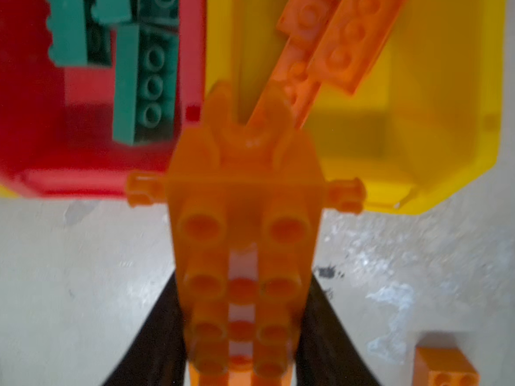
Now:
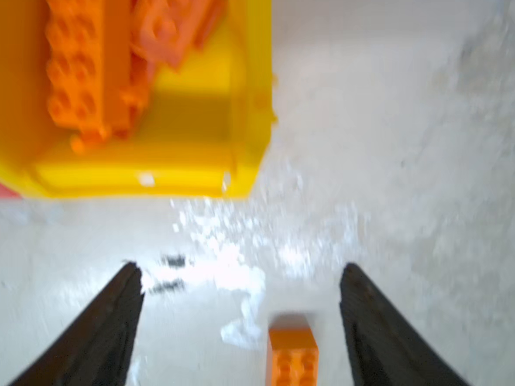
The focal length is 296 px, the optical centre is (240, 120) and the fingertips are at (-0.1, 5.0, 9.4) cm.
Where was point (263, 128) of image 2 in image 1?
[491, 151]
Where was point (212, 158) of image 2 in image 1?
[390, 175]
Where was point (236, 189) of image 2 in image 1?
[417, 206]
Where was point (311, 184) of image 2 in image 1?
[465, 201]
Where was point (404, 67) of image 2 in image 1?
out of view
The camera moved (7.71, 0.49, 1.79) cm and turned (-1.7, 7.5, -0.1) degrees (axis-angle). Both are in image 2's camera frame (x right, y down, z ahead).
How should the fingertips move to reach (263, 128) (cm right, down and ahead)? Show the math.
Match in image 1: (491, 151)
Lens distortion: small
Without the rotation = (491, 151) rotated by (1.7, -7.5, 0.1) degrees = (430, 140)
Parallax in x = 430 - 263 = 167 px
Pixels from centre = 430 - 240 = 190 px
Depth = (focal length · move right - pixels from centre · move ahead) / parallax = (296 · 7.71 - 190 · 1.79) / 167 = (2282.16 - 340.1) / 167 = 1942.06 / 167 = 11.6 cm
Right of the camera = (x - centre x) · depth / focal length = (263 - 240) · 11.6 / 296 = 0.9 cm
Down from the camera = (y - centre y) · depth / focal length = (128 - 120) · 11.6 / 296 = 0.3 cm
From the fingertips = (right, down, depth) - fingertips = (0.9, 0.3, 11.6) - (-0.1, 5.0, 9.4) = (1.0, -4.7, 2.2) cm
Is that point where the fingertips would close? no
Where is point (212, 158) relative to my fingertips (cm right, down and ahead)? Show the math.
Match in image 1: (390, 175)
Lens distortion: small
Without the rotation = (390, 175) rotated by (1.7, -7.5, 0.1) degrees = (343, 163)
Parallax in x = 343 - 212 = 131 px
Pixels from centre = 343 - 240 = 103 px
Depth = (focal length · move right - pixels from centre · move ahead) / parallax = (296 · 7.71 - 103 · 1.79) / 131 = (2282.16 - 184.37) / 131 = 2097.79 / 131 = 16.0 cm
Right of the camera ≈ -1.5 cm
Down from the camera ≈ 1.9 cm
From the fingertips = (right, down, depth) - fingertips = (-1.5, 1.9, 16.0) - (-0.1, 5.0, 9.4) = (-1.4, -3.1, 6.6) cm
Is that point where the fingertips would close? no
